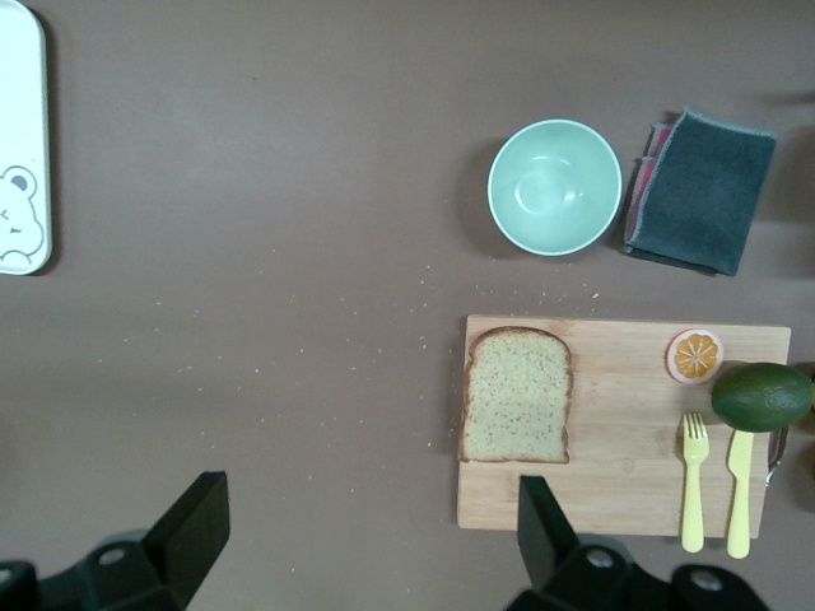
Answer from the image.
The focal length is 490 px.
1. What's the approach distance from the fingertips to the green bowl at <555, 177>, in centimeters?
32.8 cm
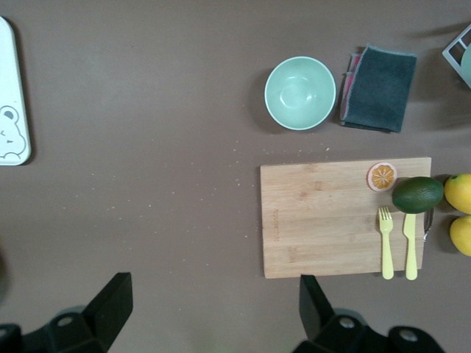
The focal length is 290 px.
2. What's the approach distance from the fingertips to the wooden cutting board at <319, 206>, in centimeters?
38.8 cm
